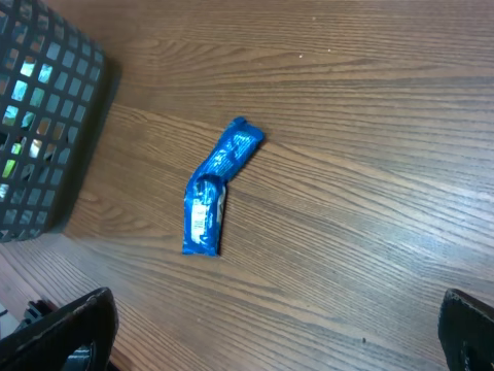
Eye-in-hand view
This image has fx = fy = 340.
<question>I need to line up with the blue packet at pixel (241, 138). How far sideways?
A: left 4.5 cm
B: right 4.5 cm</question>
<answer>A</answer>
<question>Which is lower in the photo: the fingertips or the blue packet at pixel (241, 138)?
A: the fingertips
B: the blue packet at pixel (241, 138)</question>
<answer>A</answer>
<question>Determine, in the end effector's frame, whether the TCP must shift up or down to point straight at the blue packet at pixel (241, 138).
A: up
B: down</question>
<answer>B</answer>
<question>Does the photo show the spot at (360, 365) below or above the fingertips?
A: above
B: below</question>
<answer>B</answer>
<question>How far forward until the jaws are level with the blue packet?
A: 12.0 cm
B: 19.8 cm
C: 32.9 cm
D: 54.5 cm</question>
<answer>C</answer>
